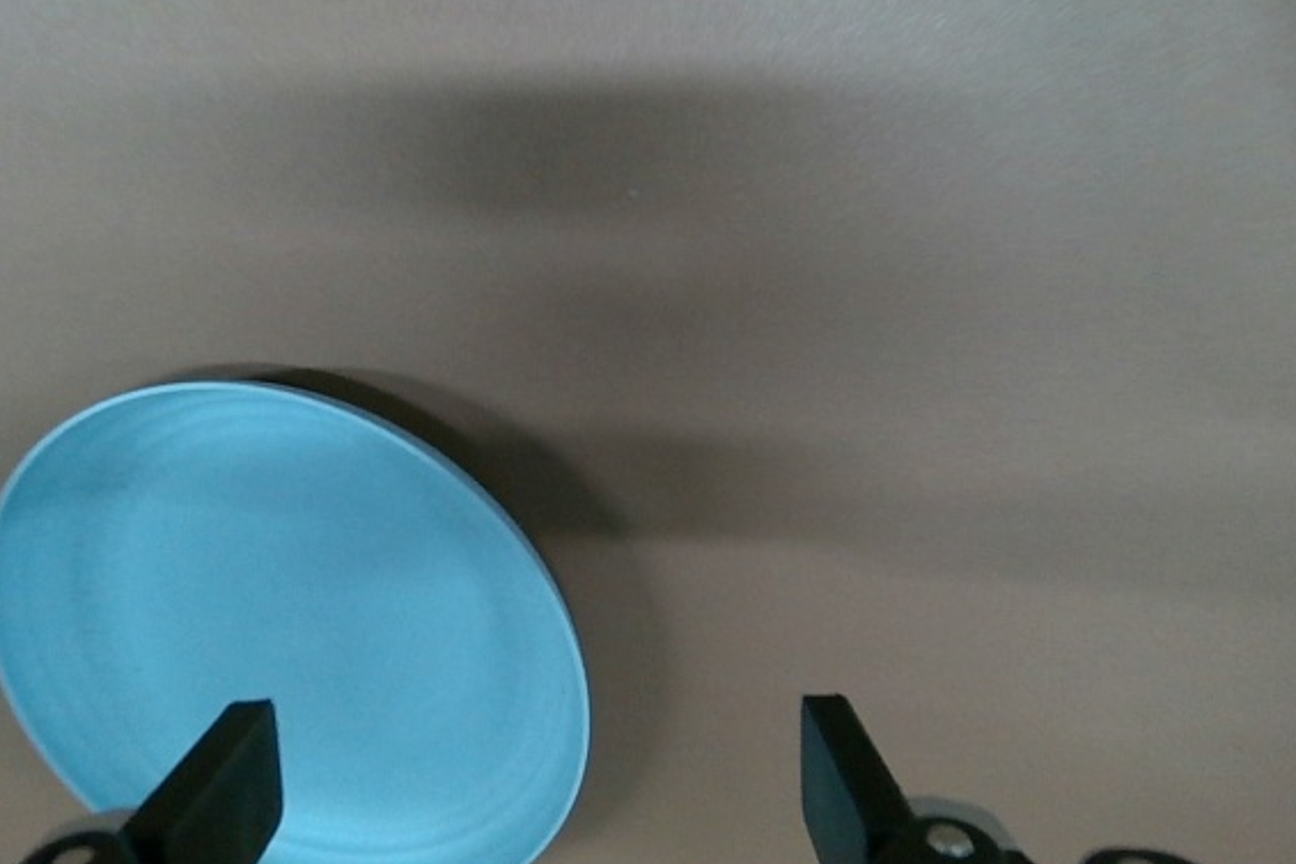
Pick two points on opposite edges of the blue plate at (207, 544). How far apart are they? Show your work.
Real span ~ 20.4 cm
Edge pixels: (12, 479), (568, 809)
Apparent span = sqrt((568 - 12)**2 + (809 - 479)**2) = 647 px
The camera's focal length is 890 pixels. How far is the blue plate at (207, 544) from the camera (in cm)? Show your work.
Depth = focal length * real span / apparent span = 890 * 20.4 / 647 = 28.1 cm
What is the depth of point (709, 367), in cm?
24.7
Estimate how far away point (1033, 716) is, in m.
0.27
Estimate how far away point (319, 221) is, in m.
0.25
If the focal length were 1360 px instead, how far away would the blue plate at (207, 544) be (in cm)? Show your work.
Depth = focal length * real span / apparent span = 1360 * 20.4 / 647 = 42.9 cm
